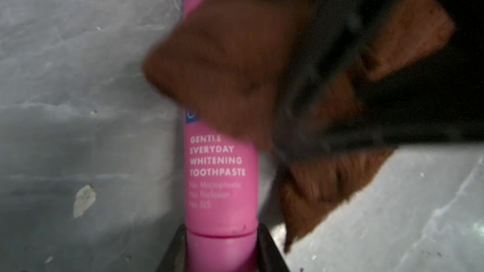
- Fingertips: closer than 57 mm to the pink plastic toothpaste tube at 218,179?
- Yes.
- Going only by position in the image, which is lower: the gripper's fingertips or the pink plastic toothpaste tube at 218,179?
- The gripper's fingertips.
